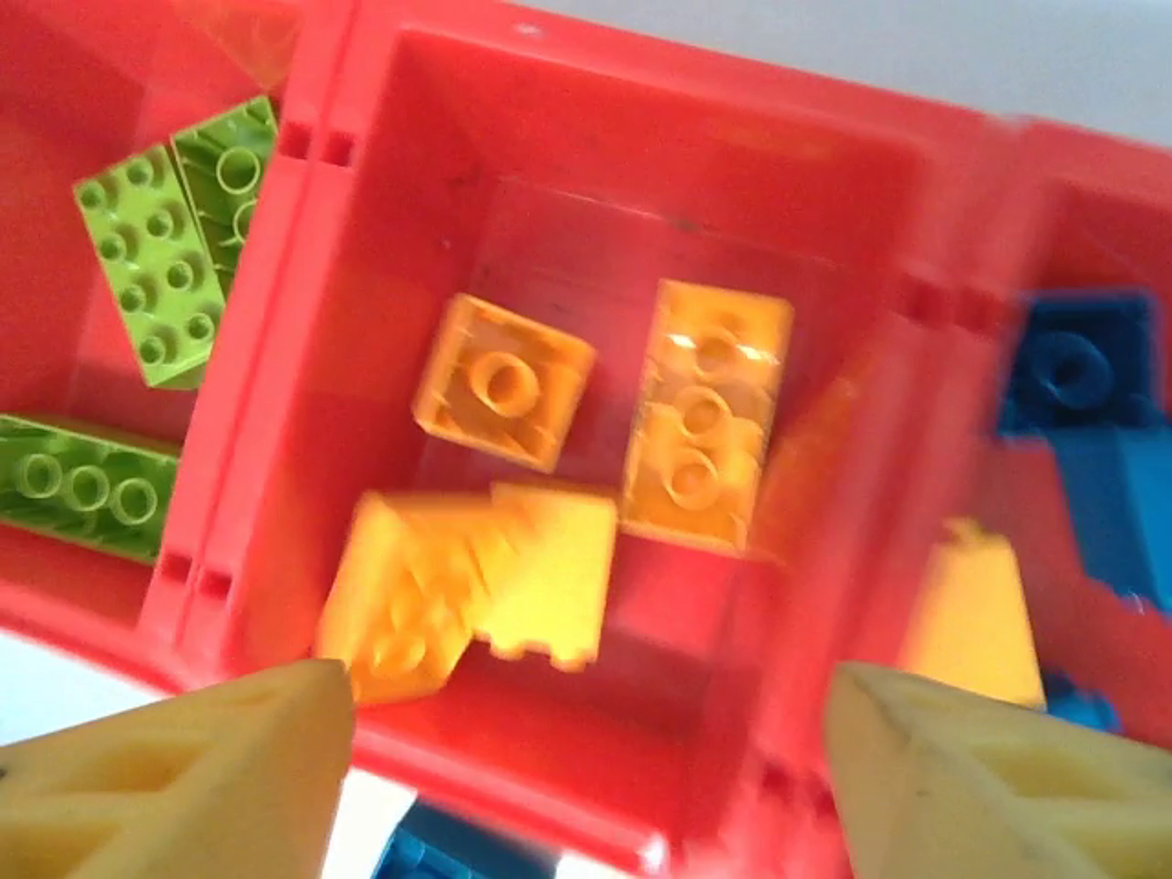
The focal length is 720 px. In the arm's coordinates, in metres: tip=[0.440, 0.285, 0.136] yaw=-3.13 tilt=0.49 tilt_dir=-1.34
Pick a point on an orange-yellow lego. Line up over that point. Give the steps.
Orange-yellow lego: pixel (425, 566)
Spot straight below the gripper: (638, 562)
Offset right in the image ≈ -0.043 m
Offset up in the image ≈ 0.006 m
Image right, in the arm's axes = (cos(yaw), sin(yaw)) = (cos(-3.13), sin(-3.13)) = (-1.000, -0.012)
Image up, in the arm's axes = (-sin(yaw), cos(yaw)) = (0.012, -1.000)
Move = offset right × image right + offset up × image up = -0.043 × (-1.000, -0.012) + 0.006 × (0.012, -1.000) = (0.043, -0.005) m
Target = tip + move = (0.440, 0.285) + (0.043, -0.005) = (0.483, 0.280) m
Length of the move = √(0.043² + (-0.005)²) = 0.043 m
Lined up before the move (within 0.02 m)? 0.043 ≥ 0.02, so no
